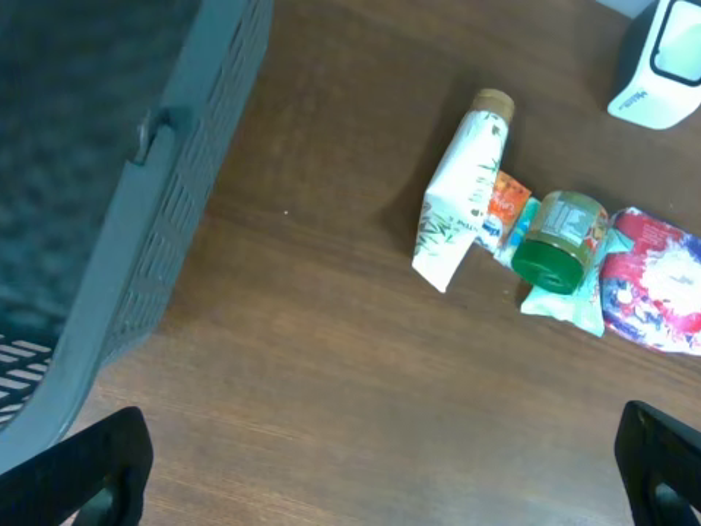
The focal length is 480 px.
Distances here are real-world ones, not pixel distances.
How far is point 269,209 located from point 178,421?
21.3 cm

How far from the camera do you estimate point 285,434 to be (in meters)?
0.451

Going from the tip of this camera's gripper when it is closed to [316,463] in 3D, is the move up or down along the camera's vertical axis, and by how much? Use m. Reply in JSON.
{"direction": "down", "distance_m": 0.156}

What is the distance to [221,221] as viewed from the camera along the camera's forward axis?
1.535 ft

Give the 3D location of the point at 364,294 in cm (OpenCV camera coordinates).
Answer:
(1.5, 3.1, 47.8)

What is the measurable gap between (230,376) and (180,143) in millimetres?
294

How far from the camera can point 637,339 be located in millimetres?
471

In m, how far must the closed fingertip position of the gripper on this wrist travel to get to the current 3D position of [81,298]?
0.150

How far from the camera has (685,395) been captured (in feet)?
1.676

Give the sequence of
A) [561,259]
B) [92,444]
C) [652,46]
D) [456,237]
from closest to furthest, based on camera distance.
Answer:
[92,444] < [561,259] < [456,237] < [652,46]

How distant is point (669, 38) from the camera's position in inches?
18.96

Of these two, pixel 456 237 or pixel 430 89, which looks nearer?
pixel 456 237

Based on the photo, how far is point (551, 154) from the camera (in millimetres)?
527

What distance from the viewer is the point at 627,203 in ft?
1.747

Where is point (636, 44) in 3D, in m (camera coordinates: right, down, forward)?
(0.325, -0.249, 0.513)

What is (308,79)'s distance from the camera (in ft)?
1.639

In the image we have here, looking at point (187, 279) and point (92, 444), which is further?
point (187, 279)

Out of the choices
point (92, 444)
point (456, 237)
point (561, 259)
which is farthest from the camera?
point (456, 237)

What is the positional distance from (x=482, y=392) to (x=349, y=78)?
0.359m

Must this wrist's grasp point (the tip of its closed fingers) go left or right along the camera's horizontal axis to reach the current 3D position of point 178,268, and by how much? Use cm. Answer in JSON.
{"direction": "left", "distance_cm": 15.8}

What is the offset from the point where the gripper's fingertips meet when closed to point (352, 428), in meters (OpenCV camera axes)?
(-0.004, 0.127, 0.365)

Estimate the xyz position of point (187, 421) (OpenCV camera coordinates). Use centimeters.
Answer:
(-14.7, 14.4, 44.2)

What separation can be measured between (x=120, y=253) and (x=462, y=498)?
1.356 ft

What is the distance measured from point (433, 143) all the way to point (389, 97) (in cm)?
6.9

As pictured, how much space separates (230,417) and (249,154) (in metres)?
0.253

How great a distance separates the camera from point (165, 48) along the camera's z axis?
0.458 meters

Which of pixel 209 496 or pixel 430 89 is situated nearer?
pixel 209 496
